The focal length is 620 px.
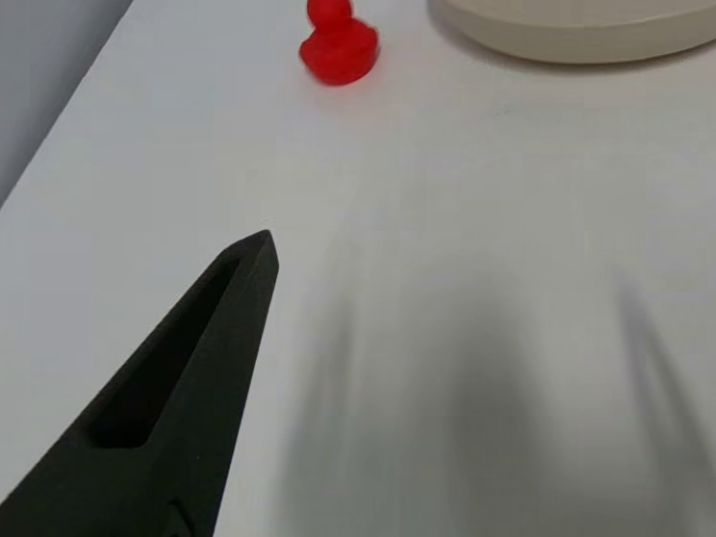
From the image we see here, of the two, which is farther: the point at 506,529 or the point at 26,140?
the point at 26,140

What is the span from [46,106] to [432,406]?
362mm

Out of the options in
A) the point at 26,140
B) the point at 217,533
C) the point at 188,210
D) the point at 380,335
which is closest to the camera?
the point at 217,533

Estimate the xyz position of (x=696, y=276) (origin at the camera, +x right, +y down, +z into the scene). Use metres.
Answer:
(0.120, 0.003, 0.203)

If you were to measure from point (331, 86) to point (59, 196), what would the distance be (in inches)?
6.25

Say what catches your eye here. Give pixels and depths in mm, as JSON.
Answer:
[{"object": "plate", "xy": [615, 30], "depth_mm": 274}]

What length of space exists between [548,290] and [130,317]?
0.577 ft

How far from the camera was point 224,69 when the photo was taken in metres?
0.418

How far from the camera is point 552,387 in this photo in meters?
0.194

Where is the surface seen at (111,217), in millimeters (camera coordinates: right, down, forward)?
(-121, -25, 339)

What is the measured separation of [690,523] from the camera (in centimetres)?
15.3

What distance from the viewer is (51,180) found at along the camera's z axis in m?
0.383

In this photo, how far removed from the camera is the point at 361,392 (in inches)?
8.59

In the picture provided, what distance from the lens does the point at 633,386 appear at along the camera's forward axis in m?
0.184

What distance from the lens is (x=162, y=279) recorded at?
294 mm

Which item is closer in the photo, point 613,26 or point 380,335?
point 380,335

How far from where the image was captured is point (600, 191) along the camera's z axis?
0.804ft

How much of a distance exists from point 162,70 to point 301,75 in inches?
4.38
